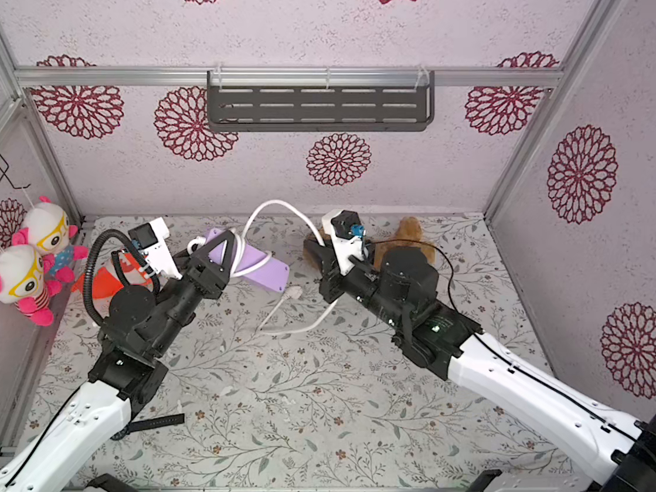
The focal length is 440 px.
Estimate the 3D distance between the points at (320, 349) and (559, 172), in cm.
68.7
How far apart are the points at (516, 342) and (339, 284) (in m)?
0.585
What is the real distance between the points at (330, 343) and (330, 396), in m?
0.125
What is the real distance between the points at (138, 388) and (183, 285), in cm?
15.0
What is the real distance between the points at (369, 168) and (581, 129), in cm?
46.4
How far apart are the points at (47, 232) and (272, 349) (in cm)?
55.5
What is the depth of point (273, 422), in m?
0.877
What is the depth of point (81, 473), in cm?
81.7
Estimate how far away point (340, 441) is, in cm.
85.5
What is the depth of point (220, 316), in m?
1.036
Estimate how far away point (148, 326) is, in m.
0.537
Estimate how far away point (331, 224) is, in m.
0.603
